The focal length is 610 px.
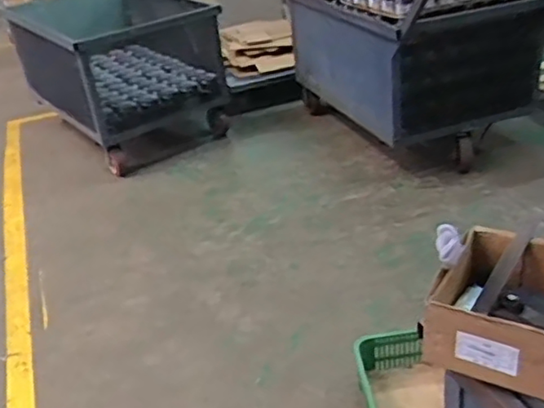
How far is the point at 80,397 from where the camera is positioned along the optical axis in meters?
1.703

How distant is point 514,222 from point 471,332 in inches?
73.47

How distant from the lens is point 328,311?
1934 millimetres

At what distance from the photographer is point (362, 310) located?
1.917m

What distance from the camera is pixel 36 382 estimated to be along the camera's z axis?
1.731 metres

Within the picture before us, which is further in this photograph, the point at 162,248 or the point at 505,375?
the point at 162,248

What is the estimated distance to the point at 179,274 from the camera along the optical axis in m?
2.224

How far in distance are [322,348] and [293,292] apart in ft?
0.888

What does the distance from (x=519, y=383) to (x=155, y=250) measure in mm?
1750

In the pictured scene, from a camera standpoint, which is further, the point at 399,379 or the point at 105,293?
the point at 105,293

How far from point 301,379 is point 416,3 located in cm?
151.8

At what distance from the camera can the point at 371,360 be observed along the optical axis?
5.338 ft

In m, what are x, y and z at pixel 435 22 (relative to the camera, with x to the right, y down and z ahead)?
(0.683, -0.758, 2.539)

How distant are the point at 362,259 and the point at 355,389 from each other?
609 mm

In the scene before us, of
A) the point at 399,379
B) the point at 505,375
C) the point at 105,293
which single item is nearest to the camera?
the point at 505,375

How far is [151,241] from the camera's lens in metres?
2.322

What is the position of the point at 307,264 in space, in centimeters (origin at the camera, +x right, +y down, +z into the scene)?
(12.6, 21.3, 211.8)

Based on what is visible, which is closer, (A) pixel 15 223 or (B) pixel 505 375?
(B) pixel 505 375

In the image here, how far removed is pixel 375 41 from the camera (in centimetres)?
241.1

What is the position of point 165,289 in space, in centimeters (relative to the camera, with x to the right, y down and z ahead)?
(-37.2, 30.1, 214.8)

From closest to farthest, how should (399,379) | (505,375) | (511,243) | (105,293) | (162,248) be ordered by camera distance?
(505,375)
(511,243)
(399,379)
(105,293)
(162,248)

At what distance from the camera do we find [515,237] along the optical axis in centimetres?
82.5

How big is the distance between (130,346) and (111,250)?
0.460 m
